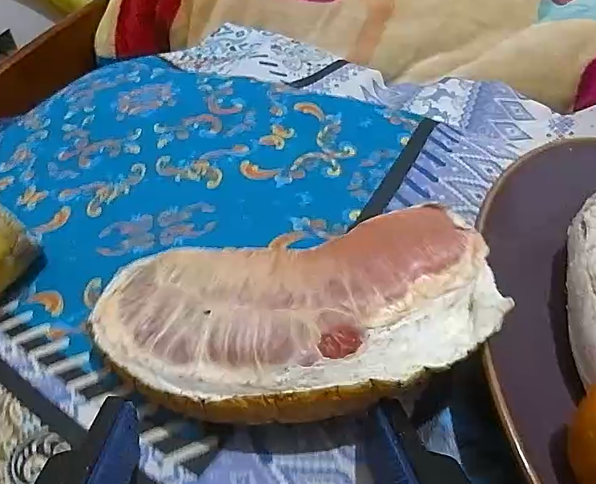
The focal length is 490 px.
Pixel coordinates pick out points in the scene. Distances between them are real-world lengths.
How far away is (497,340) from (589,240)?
46mm

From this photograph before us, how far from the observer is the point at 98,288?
0.515ft

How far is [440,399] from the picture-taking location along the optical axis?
0.125m

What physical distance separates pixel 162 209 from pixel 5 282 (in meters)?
0.064

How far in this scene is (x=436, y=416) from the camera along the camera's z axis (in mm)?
122

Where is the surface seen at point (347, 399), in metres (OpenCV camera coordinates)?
(0.012, 0.036, 0.109)

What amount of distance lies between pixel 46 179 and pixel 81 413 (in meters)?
0.118

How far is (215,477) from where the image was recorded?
11.4cm

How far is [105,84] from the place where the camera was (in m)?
0.256

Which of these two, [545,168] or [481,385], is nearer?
[481,385]

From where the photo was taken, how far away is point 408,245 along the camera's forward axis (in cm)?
12.6

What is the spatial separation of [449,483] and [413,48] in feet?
1.159

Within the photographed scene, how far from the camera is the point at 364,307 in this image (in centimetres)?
11.6

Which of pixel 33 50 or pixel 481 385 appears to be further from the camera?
pixel 33 50

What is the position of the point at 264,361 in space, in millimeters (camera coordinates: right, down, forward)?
(-8, 28, 112)

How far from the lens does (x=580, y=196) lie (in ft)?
0.541

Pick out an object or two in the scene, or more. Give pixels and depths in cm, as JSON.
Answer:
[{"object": "pomelo wedge", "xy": [292, 311], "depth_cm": 11.9}, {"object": "purple plate", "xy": [525, 271], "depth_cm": 13.8}]

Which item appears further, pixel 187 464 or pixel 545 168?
pixel 545 168
